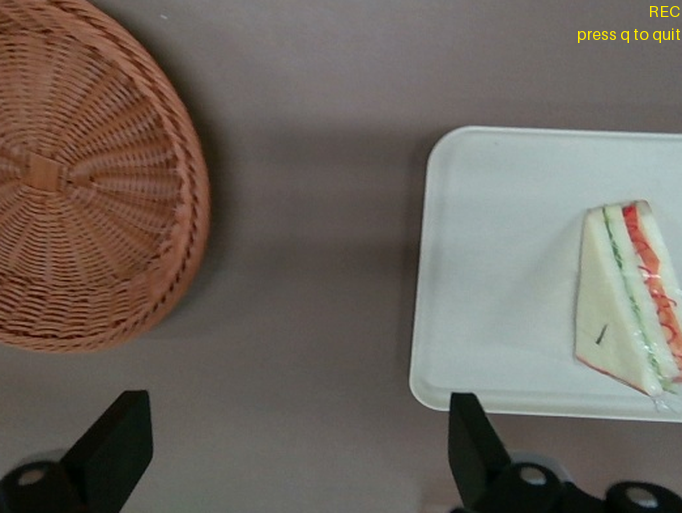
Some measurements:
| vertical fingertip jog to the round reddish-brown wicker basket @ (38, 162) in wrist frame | Up by 6.8cm |
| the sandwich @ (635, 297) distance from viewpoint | 37.7cm |
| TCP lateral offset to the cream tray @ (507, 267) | Right by 15.7cm |
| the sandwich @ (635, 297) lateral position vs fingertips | Right by 23.3cm |
